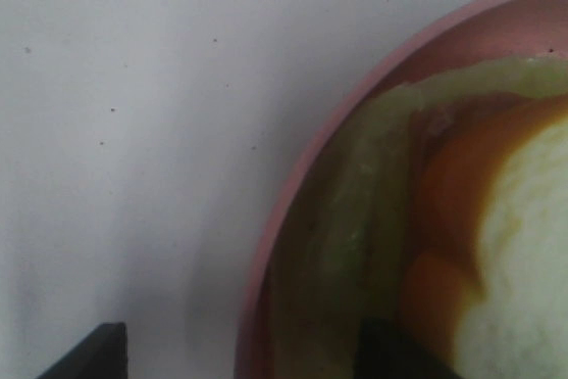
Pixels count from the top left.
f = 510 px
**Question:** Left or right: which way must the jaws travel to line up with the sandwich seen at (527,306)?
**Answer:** Right

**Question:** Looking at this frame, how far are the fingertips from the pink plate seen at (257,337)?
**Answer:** Around 14 mm

